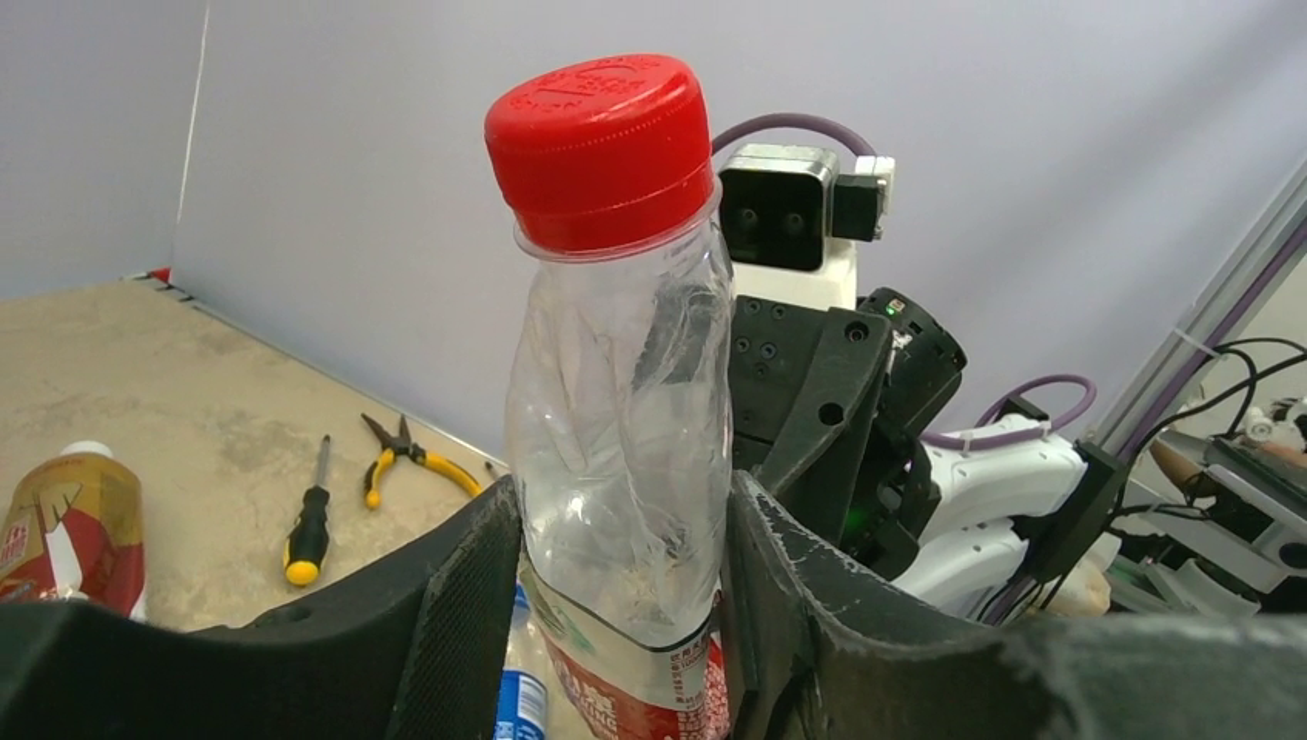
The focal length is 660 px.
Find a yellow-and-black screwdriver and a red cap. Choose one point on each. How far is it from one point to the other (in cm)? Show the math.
Yellow-and-black screwdriver: at (305, 543), depth ≈ 49.1 cm
Red cap: at (597, 130), depth ≈ 9.2 cm
Offset across the image ≈ 30.3 cm
Depth offset = 49.1 - 9.2 = 39.9 cm
Distance = √(offset across the image² + depth offset²) = √(30.3² + 39.9²) = 50.1 cm
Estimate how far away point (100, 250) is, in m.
0.72
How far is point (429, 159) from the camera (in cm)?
70.3
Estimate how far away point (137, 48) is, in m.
0.66
